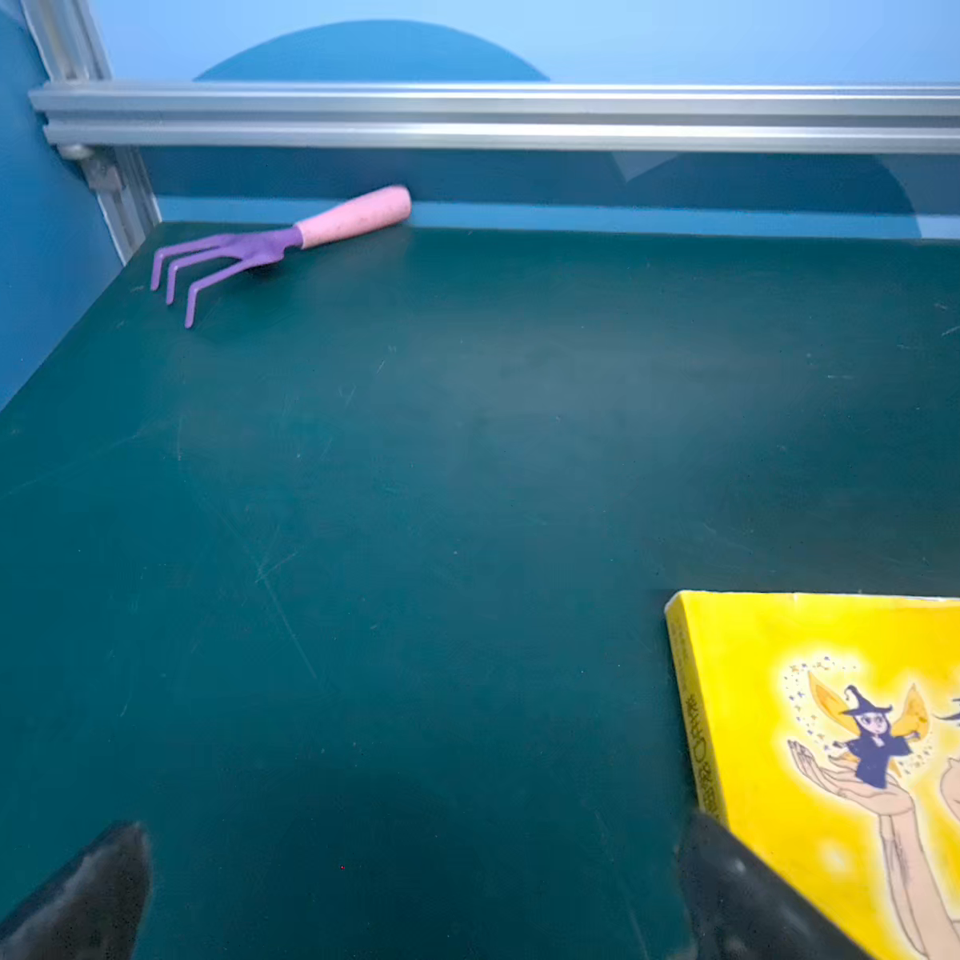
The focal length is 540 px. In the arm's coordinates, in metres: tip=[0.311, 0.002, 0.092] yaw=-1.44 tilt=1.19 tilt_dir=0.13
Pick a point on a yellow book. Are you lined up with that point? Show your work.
Yellow book: at (942, 749)
Going straight down, the gripper lands at: (419, 878)
Gap right in the picture ≈ 0.160 m
Gap up in the picture ≈ 0.028 m
Picture right, in the arm's axes = (cos(yaw), sin(yaw)) = (cos(-1.44), sin(-1.44)) = (0.130, -0.991)
Picture up, in the arm's axes = (-sin(yaw), cos(yaw)) = (0.991, 0.130)
Move = gap right · picture right + gap up · picture up = 0.160 · (0.130, -0.991) + 0.028 · (0.991, 0.130) = (0.049, -0.155) m
New position = tip + move = (0.311, 0.002) + (0.049, -0.155) = (0.360, -0.153) m
Distance to move = √(0.049² + (-0.155)²) = 0.163 m
Lined up (within 0.02 m)? 0.163 ≥ 0.02, so no
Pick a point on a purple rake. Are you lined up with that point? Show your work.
Purple rake: at (268, 245)
Going straight down, the gripper lands at: (419, 878)
Gap right in the picture ≈ -0.101 m
Gap up in the picture ≈ 0.339 m
Picture right, in the arm's axes = (cos(yaw), sin(yaw)) = (cos(-1.44), sin(-1.44)) = (0.130, -0.991)
Picture up, in the arm's axes = (-sin(yaw), cos(yaw)) = (0.991, 0.130)
Move = gap right · picture right + gap up · picture up = -0.101 · (0.130, -0.991) + 0.339 · (0.991, 0.130) = (0.323, 0.144) m
New position = tip + move = (0.311, 0.002) + (0.323, 0.144) = (0.634, 0.146) m
Distance to move = √(0.323² + 0.144²) = 0.354 m
Lined up (within 0.02 m)? 0.354 ≥ 0.02, so no
